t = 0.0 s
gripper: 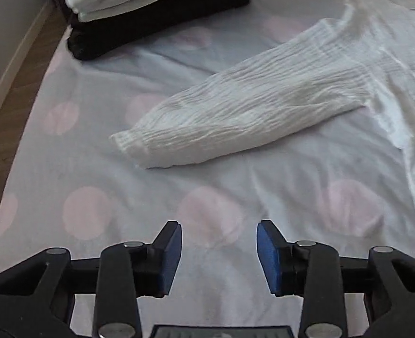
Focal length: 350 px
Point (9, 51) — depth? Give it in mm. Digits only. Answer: 1452
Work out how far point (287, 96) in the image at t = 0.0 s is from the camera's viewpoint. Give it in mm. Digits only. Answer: 443
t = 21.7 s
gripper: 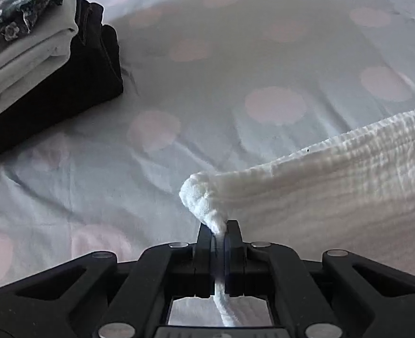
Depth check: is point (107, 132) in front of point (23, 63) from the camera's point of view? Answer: No
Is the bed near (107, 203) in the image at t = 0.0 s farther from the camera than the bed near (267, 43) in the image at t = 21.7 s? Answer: No
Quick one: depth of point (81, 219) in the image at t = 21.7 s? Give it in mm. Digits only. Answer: 360
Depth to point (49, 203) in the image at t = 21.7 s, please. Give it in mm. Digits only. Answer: 384
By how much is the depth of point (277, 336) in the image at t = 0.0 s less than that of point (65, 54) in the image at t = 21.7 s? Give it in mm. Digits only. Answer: 322
